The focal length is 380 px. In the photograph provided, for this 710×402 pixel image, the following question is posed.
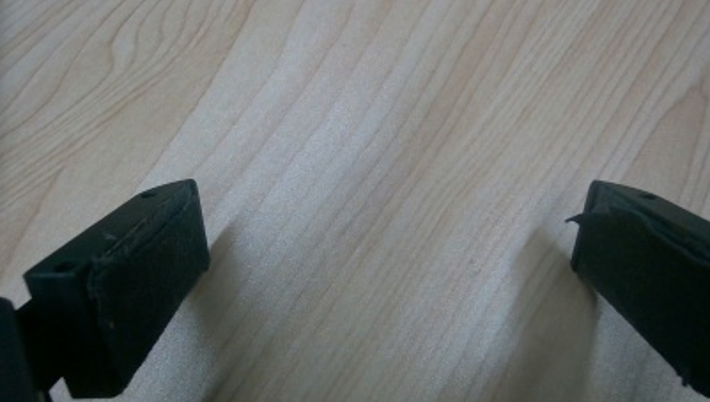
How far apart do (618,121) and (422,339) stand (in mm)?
87

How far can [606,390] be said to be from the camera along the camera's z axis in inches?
3.22

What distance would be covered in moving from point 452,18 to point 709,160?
0.283 ft

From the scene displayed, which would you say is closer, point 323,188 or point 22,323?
point 22,323

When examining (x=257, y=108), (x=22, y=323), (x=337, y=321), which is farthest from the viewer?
(x=257, y=108)

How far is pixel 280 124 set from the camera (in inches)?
4.33

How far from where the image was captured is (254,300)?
90mm

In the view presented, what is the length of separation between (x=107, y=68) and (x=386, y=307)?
0.112 m

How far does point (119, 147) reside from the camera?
108 millimetres

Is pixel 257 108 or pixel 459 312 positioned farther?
pixel 257 108

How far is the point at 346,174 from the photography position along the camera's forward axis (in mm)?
103

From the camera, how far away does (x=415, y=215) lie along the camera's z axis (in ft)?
0.324

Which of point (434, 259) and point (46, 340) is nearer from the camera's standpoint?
point (46, 340)

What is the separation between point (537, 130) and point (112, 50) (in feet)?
0.438

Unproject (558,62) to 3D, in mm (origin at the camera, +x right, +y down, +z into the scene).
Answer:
(65, -44, 120)

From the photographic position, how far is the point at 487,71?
11.8cm

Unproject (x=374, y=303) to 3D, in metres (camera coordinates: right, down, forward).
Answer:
(0.005, 0.024, 0.090)

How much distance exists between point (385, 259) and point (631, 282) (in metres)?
0.050

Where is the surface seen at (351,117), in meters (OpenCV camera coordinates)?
(-0.001, -0.024, 0.111)

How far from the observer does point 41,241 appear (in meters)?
0.097

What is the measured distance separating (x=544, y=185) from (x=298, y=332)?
7.4cm

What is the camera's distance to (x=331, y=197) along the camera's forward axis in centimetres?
10.1

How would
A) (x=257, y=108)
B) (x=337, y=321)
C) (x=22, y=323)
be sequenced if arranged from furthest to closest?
(x=257, y=108), (x=337, y=321), (x=22, y=323)
